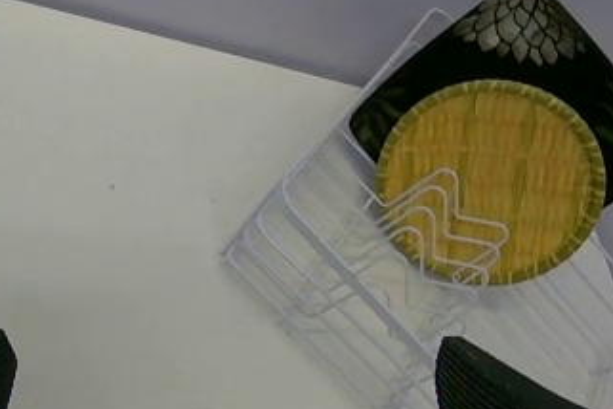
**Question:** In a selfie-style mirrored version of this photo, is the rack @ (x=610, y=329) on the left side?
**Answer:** yes

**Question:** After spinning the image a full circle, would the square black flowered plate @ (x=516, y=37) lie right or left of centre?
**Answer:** right

